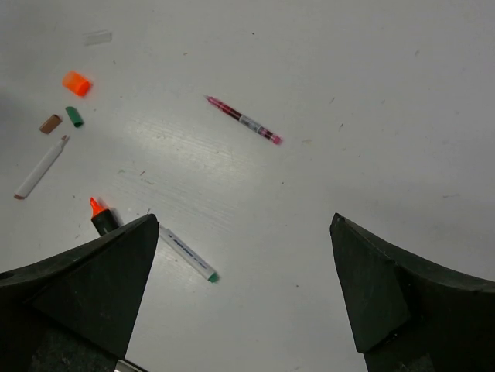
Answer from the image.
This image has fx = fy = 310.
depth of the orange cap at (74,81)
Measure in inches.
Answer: 17.3
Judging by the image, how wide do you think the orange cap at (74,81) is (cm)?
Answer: 2.7
